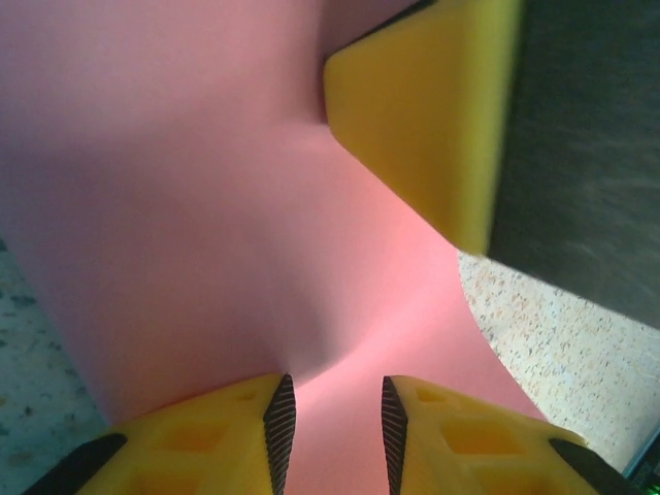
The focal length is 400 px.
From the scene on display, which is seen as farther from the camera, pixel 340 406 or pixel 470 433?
pixel 340 406

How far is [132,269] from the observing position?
6.9 centimetres

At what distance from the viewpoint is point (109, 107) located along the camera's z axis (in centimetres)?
6.2

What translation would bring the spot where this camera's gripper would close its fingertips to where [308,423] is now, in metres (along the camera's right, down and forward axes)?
(-0.007, 0.011, 0.010)

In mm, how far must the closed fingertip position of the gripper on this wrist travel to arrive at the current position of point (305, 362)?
10

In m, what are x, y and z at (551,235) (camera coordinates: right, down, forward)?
(0.029, -0.002, 0.053)

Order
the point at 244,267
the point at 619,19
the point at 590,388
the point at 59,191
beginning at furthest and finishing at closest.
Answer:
the point at 590,388 → the point at 244,267 → the point at 59,191 → the point at 619,19

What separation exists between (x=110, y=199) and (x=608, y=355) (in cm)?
26.7

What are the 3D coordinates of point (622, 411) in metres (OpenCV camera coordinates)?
(0.207, 0.117, 0.282)

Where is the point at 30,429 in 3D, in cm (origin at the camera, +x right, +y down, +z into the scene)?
(-4.8, 2.9, 6.4)

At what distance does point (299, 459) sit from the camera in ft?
0.340

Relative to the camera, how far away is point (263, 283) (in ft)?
0.281

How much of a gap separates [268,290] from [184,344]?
0.020 metres

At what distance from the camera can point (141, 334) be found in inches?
2.82

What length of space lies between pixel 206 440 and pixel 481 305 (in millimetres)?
99

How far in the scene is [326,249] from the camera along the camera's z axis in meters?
0.092

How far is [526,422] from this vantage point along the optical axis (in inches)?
2.62

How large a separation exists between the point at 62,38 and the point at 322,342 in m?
0.077

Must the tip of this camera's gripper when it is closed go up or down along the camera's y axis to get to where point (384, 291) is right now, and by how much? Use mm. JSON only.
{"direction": "up", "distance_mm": 23}

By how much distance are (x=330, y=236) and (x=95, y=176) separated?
0.048 meters

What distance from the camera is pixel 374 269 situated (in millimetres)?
102

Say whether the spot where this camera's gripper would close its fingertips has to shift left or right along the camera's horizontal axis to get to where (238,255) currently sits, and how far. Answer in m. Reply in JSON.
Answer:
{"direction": "left", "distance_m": 0.020}

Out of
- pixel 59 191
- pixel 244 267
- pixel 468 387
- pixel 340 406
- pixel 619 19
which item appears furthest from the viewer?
pixel 468 387

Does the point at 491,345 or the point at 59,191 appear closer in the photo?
the point at 59,191

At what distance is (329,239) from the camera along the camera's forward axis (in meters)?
0.092

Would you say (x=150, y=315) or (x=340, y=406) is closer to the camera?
(x=150, y=315)

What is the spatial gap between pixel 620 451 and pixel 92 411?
378 mm
